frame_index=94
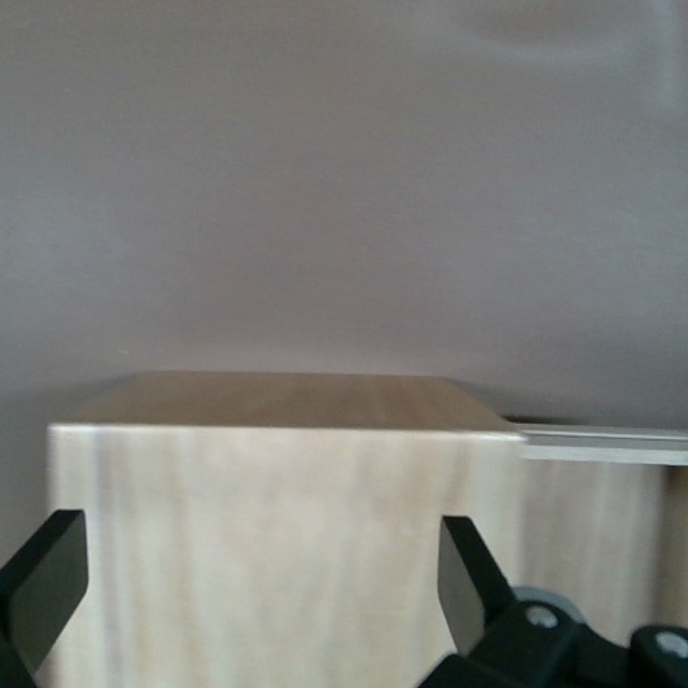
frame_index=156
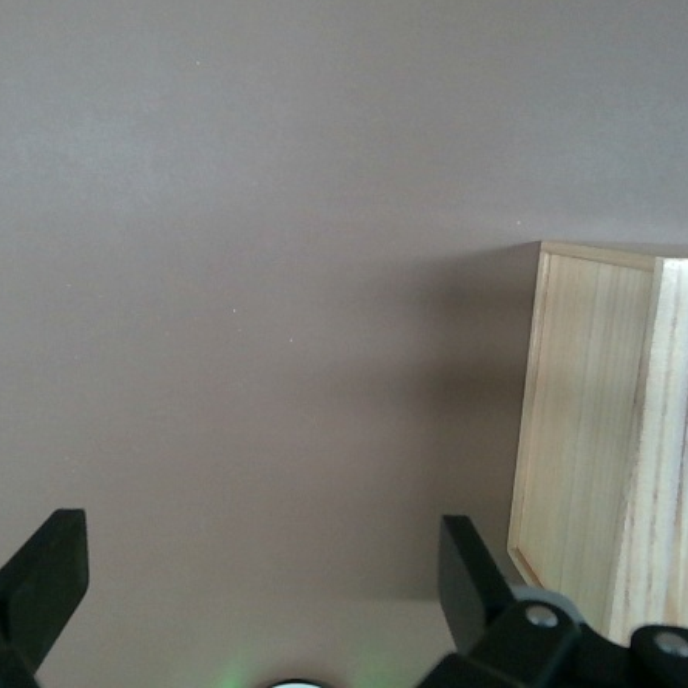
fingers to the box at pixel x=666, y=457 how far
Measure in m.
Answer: 0.379
